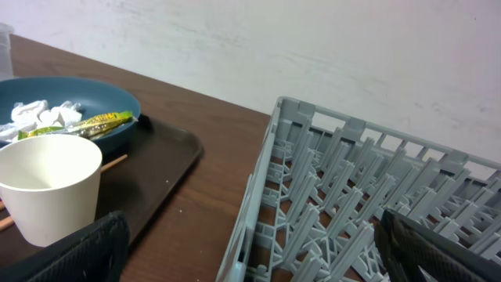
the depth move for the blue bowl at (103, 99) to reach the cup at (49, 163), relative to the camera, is closer
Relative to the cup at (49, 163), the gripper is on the right.
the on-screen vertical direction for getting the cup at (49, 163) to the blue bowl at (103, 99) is up
